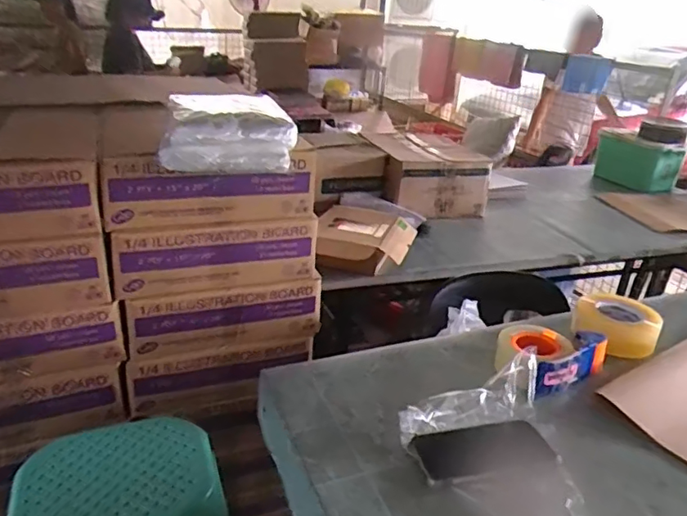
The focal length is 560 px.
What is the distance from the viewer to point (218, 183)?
1.143m

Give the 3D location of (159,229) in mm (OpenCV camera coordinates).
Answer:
(-365, -56, 1103)

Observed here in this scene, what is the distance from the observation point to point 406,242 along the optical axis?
1.550 m

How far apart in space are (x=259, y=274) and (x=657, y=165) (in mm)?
2070

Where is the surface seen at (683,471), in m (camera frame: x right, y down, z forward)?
(0.421, 0.264, 0.691)

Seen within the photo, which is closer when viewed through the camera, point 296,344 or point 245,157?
point 245,157

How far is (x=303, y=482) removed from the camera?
0.667 metres

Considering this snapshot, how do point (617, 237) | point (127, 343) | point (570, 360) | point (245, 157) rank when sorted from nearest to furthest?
1. point (570, 360)
2. point (245, 157)
3. point (127, 343)
4. point (617, 237)

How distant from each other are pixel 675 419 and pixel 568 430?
15.2 cm

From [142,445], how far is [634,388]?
87.4 cm

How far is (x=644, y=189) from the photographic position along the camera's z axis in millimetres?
2559

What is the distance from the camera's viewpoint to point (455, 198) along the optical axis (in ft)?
6.388

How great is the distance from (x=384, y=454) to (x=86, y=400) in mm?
790

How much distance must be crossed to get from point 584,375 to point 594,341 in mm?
55

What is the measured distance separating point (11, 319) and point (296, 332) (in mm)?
594

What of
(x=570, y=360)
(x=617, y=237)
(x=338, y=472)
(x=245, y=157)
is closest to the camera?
(x=338, y=472)

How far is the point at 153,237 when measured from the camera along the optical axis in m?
1.104

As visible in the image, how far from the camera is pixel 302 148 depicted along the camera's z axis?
1.164m

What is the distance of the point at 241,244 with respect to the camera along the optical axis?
1175 millimetres

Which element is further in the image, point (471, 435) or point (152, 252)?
point (152, 252)

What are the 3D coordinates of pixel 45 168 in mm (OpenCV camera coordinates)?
(-586, -176, 1096)

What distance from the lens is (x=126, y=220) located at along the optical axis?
43.42 inches

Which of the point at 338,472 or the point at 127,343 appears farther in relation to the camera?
the point at 127,343
